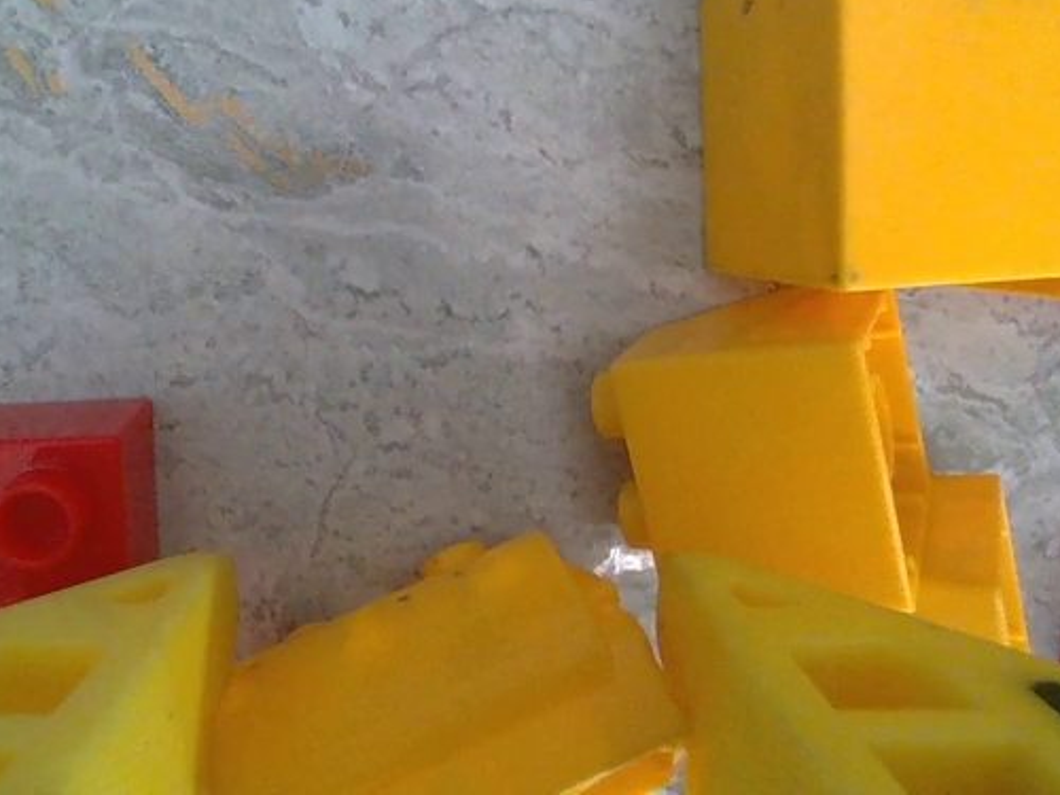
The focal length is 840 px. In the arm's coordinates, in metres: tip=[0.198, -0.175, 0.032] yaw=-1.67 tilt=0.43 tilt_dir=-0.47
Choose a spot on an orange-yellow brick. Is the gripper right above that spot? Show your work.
Orange-yellow brick: at (446, 711)
Where the gripper would land: (445, 600)
Offset right in the image ~ -0.001 m
Offset up in the image ~ -0.005 m
Image right, in the arm's axes = (cos(yaw), sin(yaw)) = (cos(-1.67), sin(-1.67)) = (-0.099, -0.995)
Image up, in the arm's axes = (-sin(yaw), cos(yaw)) = (0.995, -0.099)
Move = offset right * image right + offset up * image up = -0.001 * (-0.099, -0.995) + (-0.005) * (0.995, -0.099) = (-0.005, 0.001) m
Target = tip + move = (0.198, -0.175) + (-0.005, 0.001) = (0.193, -0.174) m
Length of the move = sqrt((-0.005)**2 + 0.001**2) = 0.005 m
Lined up (within 0.02 m)? 0.005 < 0.02, so yes
